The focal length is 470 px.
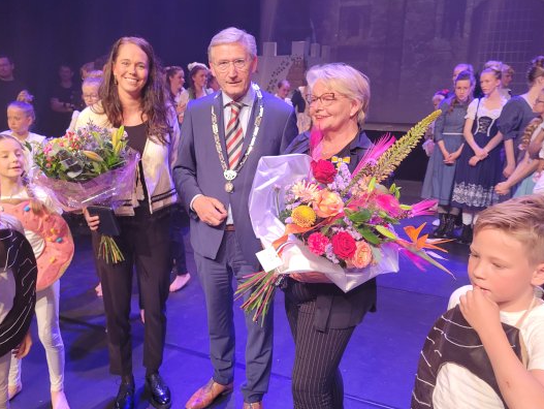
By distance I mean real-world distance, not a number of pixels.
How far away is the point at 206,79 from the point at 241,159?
414 centimetres

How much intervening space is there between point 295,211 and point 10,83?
16.1 ft

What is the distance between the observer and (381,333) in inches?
125

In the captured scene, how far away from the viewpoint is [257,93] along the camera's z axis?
212 centimetres

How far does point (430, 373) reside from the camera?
128 cm

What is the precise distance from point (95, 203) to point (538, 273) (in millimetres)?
1587

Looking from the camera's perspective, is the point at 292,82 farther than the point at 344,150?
Yes

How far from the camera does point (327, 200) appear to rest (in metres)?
1.37

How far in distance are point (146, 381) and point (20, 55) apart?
16.8 feet

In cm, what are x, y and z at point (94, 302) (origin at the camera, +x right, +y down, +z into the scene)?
(-131, 72, 345)

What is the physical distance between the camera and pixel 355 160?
166cm

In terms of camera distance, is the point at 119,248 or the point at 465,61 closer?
the point at 119,248

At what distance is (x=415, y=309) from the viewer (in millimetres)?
3549

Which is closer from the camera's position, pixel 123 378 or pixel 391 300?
pixel 123 378

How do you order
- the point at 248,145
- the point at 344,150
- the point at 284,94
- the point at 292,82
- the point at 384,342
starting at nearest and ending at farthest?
the point at 344,150 → the point at 248,145 → the point at 384,342 → the point at 284,94 → the point at 292,82

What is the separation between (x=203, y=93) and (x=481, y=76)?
3034 millimetres

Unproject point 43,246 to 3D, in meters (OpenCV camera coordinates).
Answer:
(-1.12, 0.20, 2.28)

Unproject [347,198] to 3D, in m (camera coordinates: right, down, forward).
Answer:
(0.23, -0.02, 1.47)

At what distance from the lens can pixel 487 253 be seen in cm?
112

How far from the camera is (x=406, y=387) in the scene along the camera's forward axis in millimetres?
2573

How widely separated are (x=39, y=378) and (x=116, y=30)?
222 inches

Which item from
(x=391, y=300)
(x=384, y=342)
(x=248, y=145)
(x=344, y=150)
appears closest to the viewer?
(x=344, y=150)

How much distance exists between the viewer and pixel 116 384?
2.53 m
